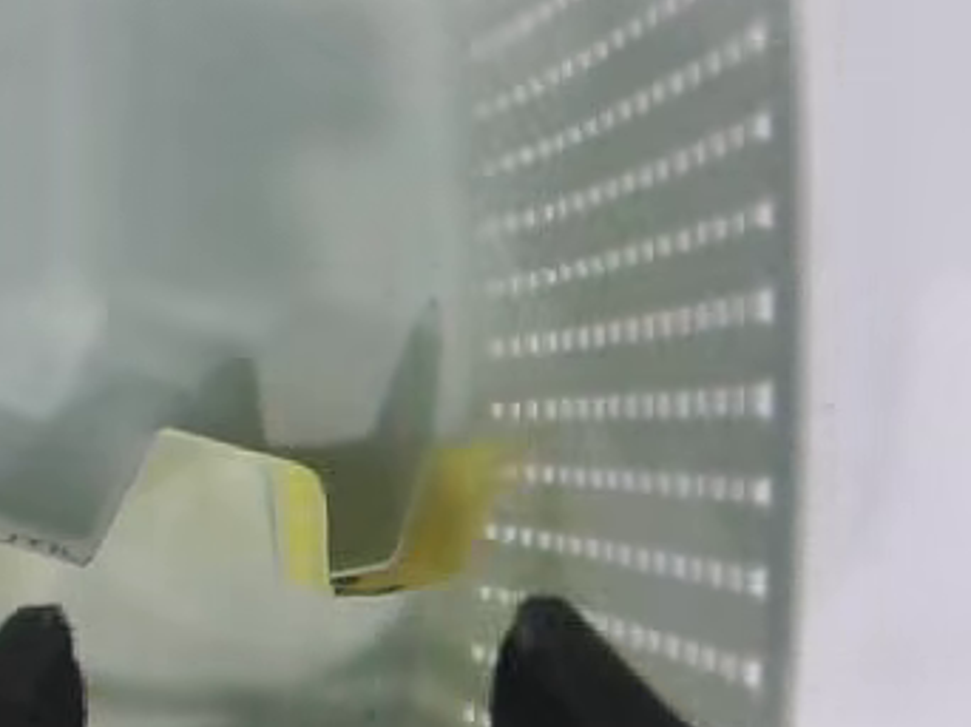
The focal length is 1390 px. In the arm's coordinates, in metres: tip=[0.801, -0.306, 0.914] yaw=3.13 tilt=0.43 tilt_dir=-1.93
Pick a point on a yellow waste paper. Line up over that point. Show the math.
Yellow waste paper: pixel (208, 532)
Where the gripper would land: (158, 474)
Offset right in the image ≈ 0.009 m
Offset up in the image ≈ -0.010 m
Image right, in the arm's axes = (cos(yaw), sin(yaw)) = (cos(3.13), sin(3.13)) = (-1.000, 0.012)
Image up, in the arm's axes = (-sin(yaw), cos(yaw)) = (-0.012, -1.000)
Move = offset right × image right + offset up × image up = 0.009 × (-1.000, 0.012) + (-0.010) × (-0.012, -1.000) = (-0.009, 0.010) m
New position = tip + move = (0.801, -0.306) + (-0.009, 0.010) = (0.792, -0.296) m
Distance to move = √((-0.009)² + 0.010²) = 0.013 m
Lined up already (within 0.02 m)? 0.013 < 0.02, so yes
